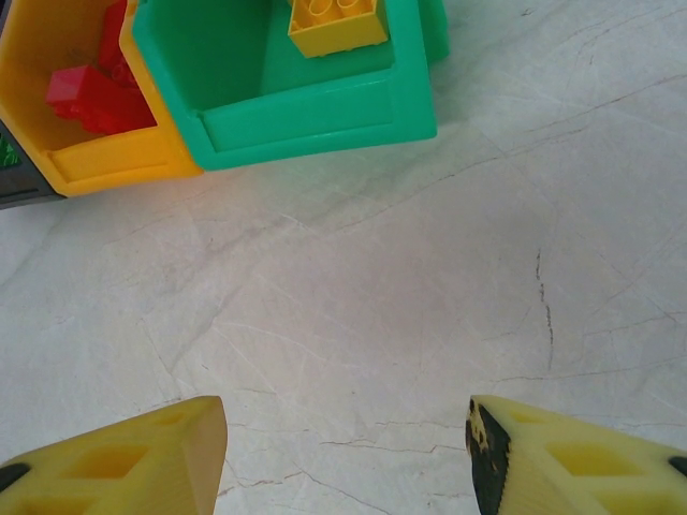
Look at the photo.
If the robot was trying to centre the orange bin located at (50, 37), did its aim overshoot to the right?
Yes.
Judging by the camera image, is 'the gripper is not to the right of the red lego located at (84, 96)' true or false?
False.
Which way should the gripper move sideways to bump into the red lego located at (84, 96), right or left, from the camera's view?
Left.
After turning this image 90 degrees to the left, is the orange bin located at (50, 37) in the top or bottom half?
Bottom.
